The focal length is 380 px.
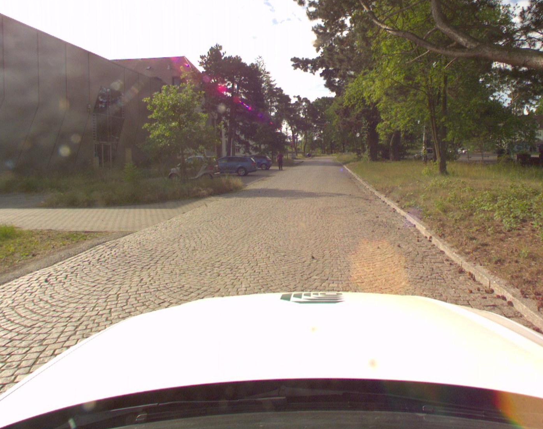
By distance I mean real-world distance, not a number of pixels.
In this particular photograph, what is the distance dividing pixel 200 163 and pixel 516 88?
46.2 ft

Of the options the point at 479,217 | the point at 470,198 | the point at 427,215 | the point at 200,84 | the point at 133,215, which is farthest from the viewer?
the point at 200,84

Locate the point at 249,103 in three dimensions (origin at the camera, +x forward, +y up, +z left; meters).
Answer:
(54.42, 16.16, 3.18)

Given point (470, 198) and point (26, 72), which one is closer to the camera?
point (470, 198)

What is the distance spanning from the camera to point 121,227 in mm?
8904

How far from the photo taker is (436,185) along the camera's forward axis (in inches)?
458

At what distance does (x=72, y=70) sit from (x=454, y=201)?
3020 cm

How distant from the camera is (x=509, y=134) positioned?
1698 centimetres

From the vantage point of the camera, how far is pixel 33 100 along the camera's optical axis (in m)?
25.6

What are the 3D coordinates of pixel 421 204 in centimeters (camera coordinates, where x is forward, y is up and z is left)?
(915, 24, -374)

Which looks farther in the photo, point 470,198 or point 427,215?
point 470,198

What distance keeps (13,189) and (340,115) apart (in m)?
26.1

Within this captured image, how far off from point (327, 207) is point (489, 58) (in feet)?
18.2

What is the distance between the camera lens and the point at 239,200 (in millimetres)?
12892

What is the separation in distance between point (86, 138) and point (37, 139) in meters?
5.16

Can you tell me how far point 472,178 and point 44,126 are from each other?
27.0 m

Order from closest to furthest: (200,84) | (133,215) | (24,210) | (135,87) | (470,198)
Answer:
(470,198), (133,215), (24,210), (135,87), (200,84)

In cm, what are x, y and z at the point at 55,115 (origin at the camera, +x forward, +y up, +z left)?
(2774, 708, 1525)

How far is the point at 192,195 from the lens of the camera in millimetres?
14612

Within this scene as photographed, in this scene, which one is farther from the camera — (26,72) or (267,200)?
(26,72)

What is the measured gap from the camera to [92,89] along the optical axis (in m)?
31.6

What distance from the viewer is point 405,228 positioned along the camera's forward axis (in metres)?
7.50

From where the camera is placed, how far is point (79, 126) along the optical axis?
30.0m
